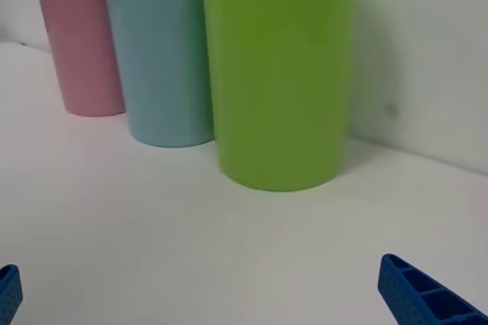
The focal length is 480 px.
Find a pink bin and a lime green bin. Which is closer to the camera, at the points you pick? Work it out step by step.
Pink bin: pixel (73, 4), depth ~ 64.9 cm
Lime green bin: pixel (281, 52), depth ~ 44.7 cm
Compare the depths: 44.7 < 64.9
Answer: lime green bin
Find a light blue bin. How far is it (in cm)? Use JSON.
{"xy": [156, 20], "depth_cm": 54.9}
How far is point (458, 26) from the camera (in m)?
0.484
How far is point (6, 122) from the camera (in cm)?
74.7
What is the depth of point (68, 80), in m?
0.724
